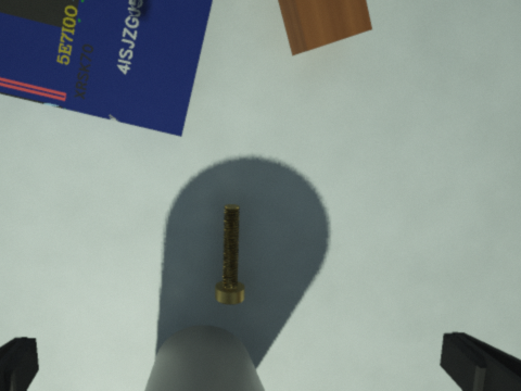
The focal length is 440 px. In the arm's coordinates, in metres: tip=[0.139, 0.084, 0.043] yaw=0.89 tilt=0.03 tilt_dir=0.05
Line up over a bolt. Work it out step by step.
Bolt: at (229, 281)
Going straight down, the gripper lands at: (214, 217)
Gap right in the image ≈ 0.008 m
Gap up in the image ≈ -0.030 m
Image right, in the arm's axes = (cos(yaw), sin(yaw)) = (cos(0.89), sin(0.89)) = (0.629, 0.777)
Image up, in the arm's axes = (-sin(yaw), cos(yaw)) = (-0.777, 0.629)
Move = gap right × image right + gap up × image up = 0.008 × (0.629, 0.777) + (-0.030) × (-0.777, 0.629) = (0.028, -0.013) m
Goal = tip + move = (0.139, 0.084) + (0.028, -0.013) = (0.167, 0.071) m
Length of the move = √(0.028² + (-0.013)²) = 0.031 m
Lined up to begin with (within 0.02 m)? 0.031 ≥ 0.02, so no
